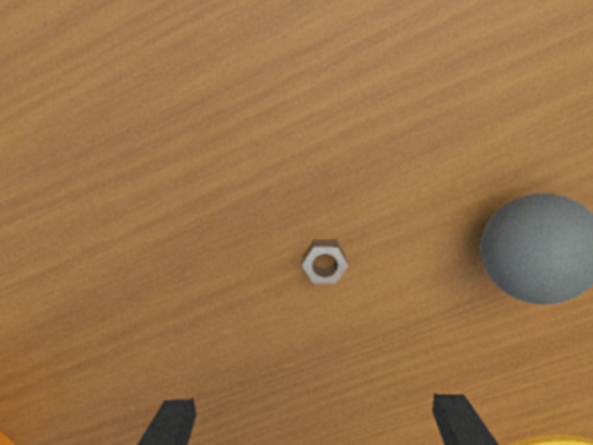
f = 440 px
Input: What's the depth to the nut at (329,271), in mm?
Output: Depth: 178 mm.
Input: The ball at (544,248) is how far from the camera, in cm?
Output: The camera is 13.8 cm from the ball at (544,248).
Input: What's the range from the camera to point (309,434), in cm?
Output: Roughly 21.6 cm.
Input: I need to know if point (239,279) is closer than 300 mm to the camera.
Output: yes
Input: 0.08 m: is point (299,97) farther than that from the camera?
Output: yes
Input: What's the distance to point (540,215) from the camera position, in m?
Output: That's 0.142 m.
